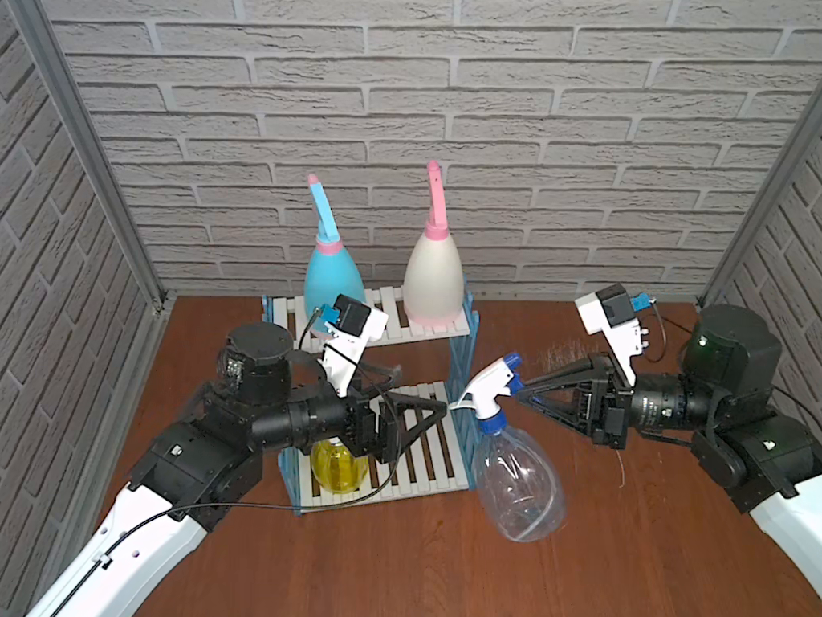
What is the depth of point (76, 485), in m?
0.99
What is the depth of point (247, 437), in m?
0.49
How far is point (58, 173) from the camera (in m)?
0.93
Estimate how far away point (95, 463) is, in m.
1.04
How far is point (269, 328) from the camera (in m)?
0.51
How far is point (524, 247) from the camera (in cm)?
117.7
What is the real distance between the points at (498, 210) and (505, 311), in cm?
22.0
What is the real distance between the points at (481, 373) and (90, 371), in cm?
76.4
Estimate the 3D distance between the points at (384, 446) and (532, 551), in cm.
46.7
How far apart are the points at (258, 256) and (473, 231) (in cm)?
44.1
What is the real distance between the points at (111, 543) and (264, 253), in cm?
82.6
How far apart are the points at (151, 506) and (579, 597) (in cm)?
65.5
